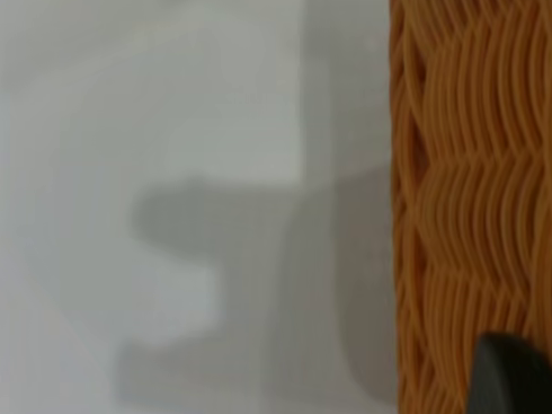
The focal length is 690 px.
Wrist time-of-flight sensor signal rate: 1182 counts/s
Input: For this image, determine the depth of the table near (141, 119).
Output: 11.9 inches
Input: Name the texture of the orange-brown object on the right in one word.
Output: Woven
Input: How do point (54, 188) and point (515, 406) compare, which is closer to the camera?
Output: point (515, 406)
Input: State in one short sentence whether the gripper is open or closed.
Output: It can't be told from this view, as too little of the gripper is visible.
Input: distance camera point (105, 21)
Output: 11.9 inches
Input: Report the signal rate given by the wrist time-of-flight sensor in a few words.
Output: 1182 counts/s
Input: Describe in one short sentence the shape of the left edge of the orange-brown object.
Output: The left edge is nearly straight and runs vertically.
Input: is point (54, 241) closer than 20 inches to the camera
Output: yes
